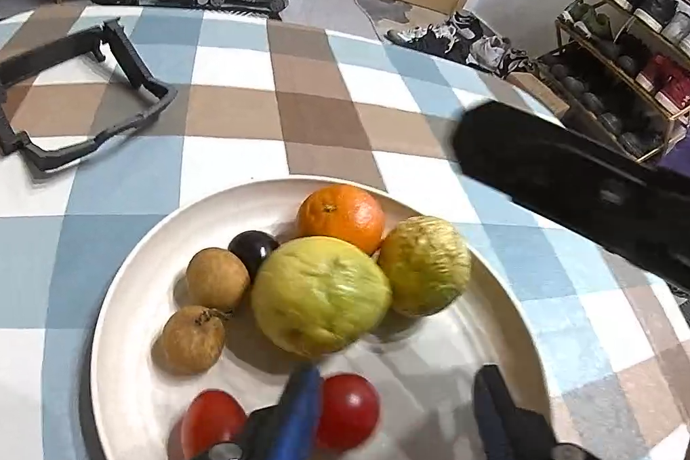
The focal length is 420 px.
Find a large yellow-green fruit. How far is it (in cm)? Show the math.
Position in the image: (319, 294)
Edges: (268, 337), (364, 254)
Size in the image = sqrt((364 - 268)**2 + (337 - 254)**2) = 127 px
Real size ~ 4.8 cm
Distance = focal length * real size / size in the image = 420 * 4.8 / 127 = 15.9 cm
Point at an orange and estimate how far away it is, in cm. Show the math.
Position in the image: (341, 212)
Edges: (302, 204), (384, 226)
Size in the image = sqrt((384 - 302)**2 + (226 - 204)**2) = 85 px
Real size ~ 3.9 cm
Distance = focal length * real size / size in the image = 420 * 3.9 / 85 = 19.3 cm
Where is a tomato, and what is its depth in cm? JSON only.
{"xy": [349, 398], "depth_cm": 14.2}
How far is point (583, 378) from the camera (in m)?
0.242
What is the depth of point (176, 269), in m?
0.162
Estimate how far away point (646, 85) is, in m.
1.193
